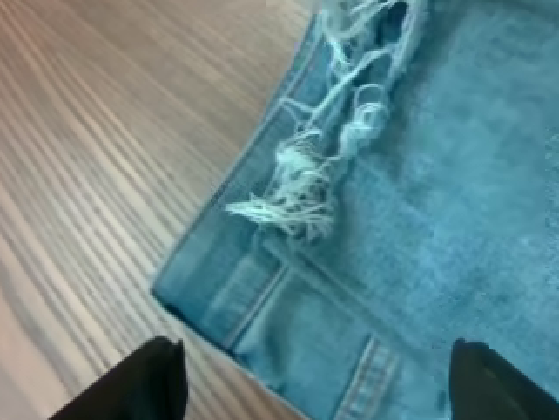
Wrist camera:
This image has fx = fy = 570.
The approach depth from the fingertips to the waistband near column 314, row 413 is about 9 cm.
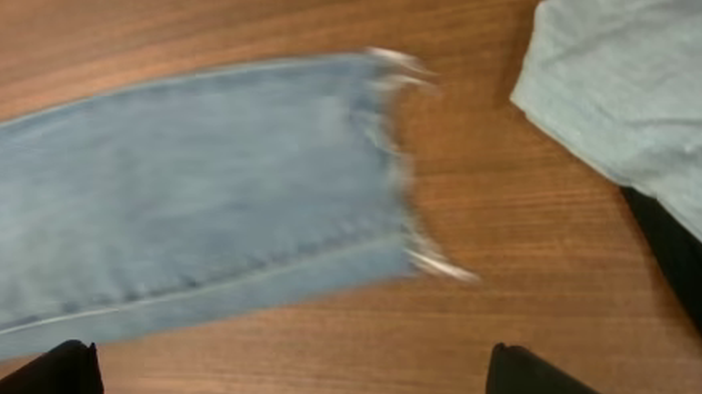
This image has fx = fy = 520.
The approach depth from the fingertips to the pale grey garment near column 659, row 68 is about 15 cm.
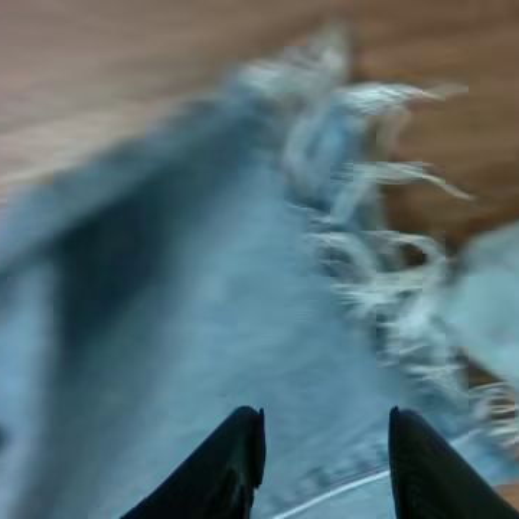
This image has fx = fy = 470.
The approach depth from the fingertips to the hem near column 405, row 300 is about 4 cm.
